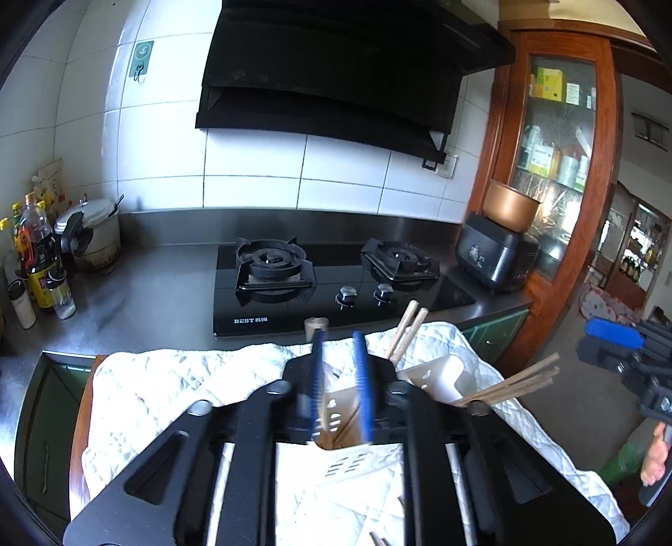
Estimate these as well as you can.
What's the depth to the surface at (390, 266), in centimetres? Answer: 78 centimetres.
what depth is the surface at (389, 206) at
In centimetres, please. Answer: Approximately 102 centimetres.
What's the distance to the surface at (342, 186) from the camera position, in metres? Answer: 0.91 metres, roughly.
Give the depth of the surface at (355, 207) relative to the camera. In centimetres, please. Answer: Depth: 97 centimetres.
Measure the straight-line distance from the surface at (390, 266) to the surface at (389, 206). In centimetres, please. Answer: Close to 35 centimetres.
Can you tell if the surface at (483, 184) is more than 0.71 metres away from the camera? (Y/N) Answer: Y
